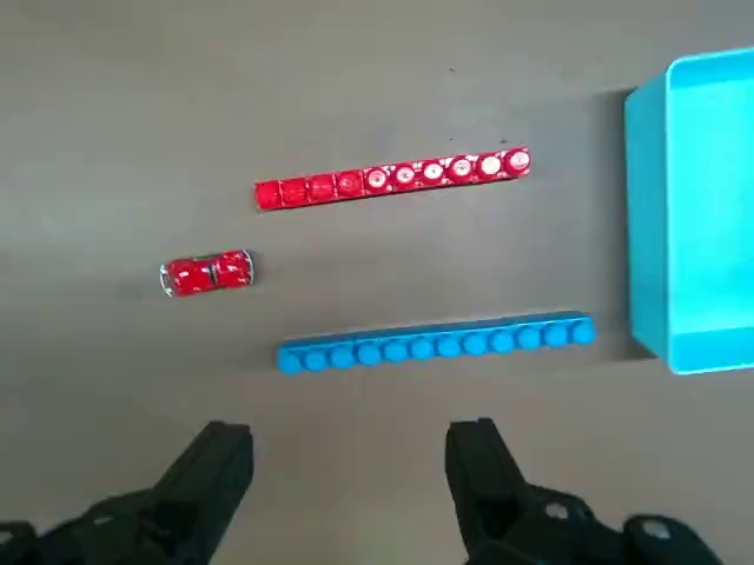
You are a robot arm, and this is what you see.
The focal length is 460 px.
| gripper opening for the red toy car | 4.1 cm |
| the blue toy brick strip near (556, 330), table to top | 5.8 cm |
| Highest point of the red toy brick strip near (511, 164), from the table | 5.4 cm |
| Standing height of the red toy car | 3.6 cm |
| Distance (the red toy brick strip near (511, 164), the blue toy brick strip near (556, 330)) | 19.8 cm |
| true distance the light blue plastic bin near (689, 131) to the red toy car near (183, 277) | 62.5 cm |
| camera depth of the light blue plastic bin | 53.1 cm |
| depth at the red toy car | 54.5 cm |
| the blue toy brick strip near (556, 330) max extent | 37.2 cm |
